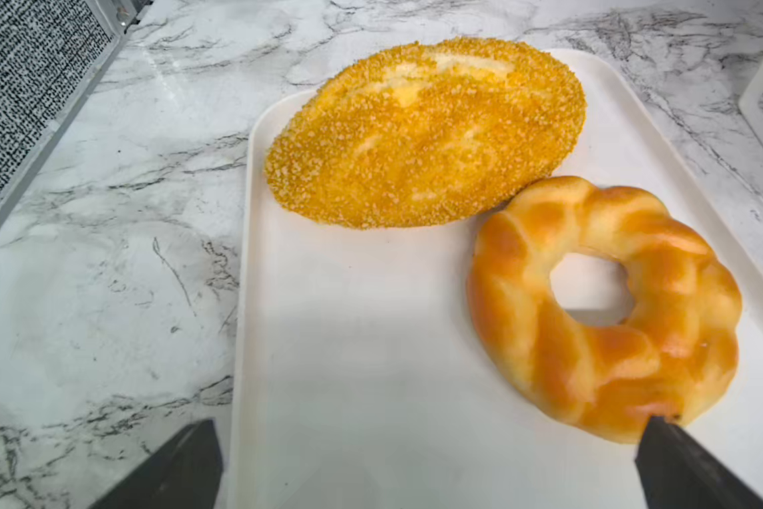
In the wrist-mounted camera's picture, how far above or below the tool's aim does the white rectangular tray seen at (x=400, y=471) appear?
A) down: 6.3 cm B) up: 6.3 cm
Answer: A
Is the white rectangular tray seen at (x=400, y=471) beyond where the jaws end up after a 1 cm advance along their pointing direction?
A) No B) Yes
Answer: B
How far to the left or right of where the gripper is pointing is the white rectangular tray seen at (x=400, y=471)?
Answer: Left: 0.7 cm.
